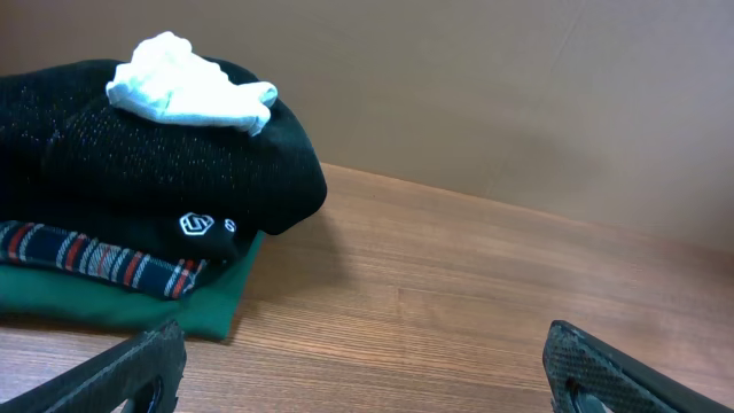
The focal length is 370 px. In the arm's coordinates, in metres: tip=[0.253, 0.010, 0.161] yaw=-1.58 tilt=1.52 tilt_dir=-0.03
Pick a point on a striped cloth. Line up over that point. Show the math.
Striped cloth: at (37, 244)
Spot straight below the gripper: below the picture
Error right in the picture ≈ -0.202 m
Error up in the picture ≈ 0.142 m
Picture right, in the arm's axes = (cos(yaw), sin(yaw)) = (cos(-1.58), sin(-1.58)) = (-0.009, -1.000)
Picture up, in the arm's axes = (-sin(yaw), cos(yaw)) = (1.000, -0.009)
Move = error right · picture right + error up · picture up = -0.202 · (-0.009, -1.000) + 0.142 · (1.000, -0.009) = (0.144, 0.201) m
Goal = tip + move = (0.253, 0.010) + (0.144, 0.201) = (0.397, 0.211) m
Distance to move = √(0.144² + 0.201²) = 0.247 m
Lined up to begin with (within 0.02 m)? 0.247 ≥ 0.02, so no
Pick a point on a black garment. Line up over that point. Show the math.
Black garment: at (120, 162)
Spot straight below the gripper: below the picture
Error right in the picture ≈ -0.150 m
Error up in the picture ≈ 0.156 m
Picture right, in the arm's axes = (cos(yaw), sin(yaw)) = (cos(-1.58), sin(-1.58)) = (-0.009, -1.000)
Picture up, in the arm's axes = (-sin(yaw), cos(yaw)) = (1.000, -0.009)
Move = error right · picture right + error up · picture up = -0.150 · (-0.009, -1.000) + 0.156 · (1.000, -0.009) = (0.157, 0.149) m
Goal = tip + move = (0.253, 0.010) + (0.157, 0.149) = (0.410, 0.159) m
Distance to move = √(0.157² + 0.149²) = 0.216 m
Lined up to begin with (within 0.02 m)? 0.216 ≥ 0.02, so no
